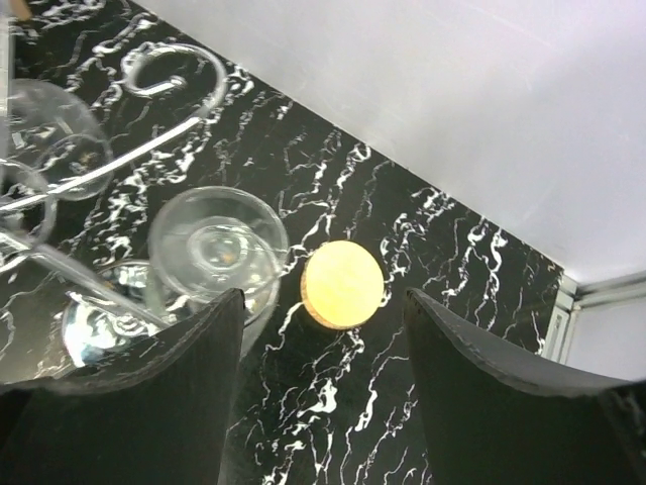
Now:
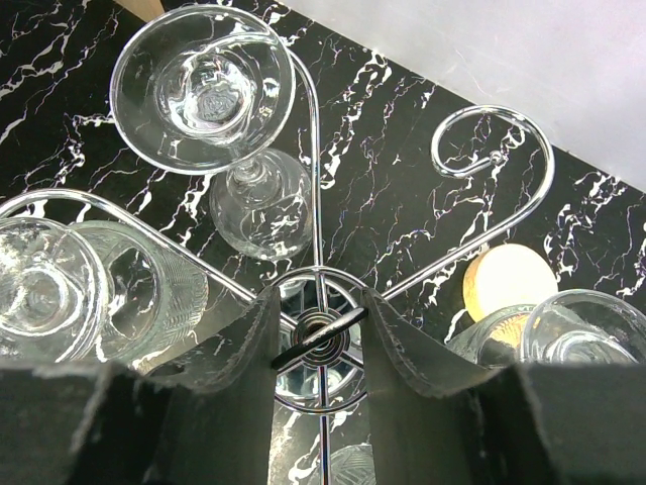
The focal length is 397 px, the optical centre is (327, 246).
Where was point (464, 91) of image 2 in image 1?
[317, 107]
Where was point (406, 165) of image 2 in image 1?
[257, 167]
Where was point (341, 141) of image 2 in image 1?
[196, 141]
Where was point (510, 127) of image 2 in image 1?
[357, 143]
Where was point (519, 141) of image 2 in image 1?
[365, 156]
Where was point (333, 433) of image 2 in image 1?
hidden
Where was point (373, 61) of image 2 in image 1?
[237, 74]
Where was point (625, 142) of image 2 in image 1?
[445, 160]
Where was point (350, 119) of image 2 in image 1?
[208, 122]
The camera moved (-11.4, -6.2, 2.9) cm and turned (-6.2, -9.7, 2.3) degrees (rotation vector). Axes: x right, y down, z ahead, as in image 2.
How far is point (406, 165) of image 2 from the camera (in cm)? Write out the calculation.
Match in image 1: (257, 167)
Lens distortion: small
Corrected for the turn = (257, 167) rotated by (6.2, 9.7, -2.3) degrees = (320, 124)
Shift in x = 320 - 406 = -86 px
Pixels from centre = 320 - 327 = -7 px
Depth = (focal length * move right - pixels from centre * move ahead) / shift = (397 * (-11.4) - (-7) * 2.9) / (-86) = (-4525.8 - (-20.3)) / (-86) = -4505.5 / (-86) = 52.4 cm
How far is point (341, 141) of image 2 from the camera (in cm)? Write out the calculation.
Match in image 1: (196, 141)
Lens distortion: small
Corrected for the turn = (196, 141) rotated by (6.2, 9.7, -2.3) degrees = (259, 103)
Shift in x = 259 - 341 = -82 px
Pixels from centre = 259 - 327 = -68 px
Depth = (focal length * move right - pixels from centre * move ahead) / shift = (397 * (-11.4) - (-68) * 2.9) / (-82) = (-4525.8 - (-197.2)) / (-82) = -4328.6 / (-82) = 52.8 cm
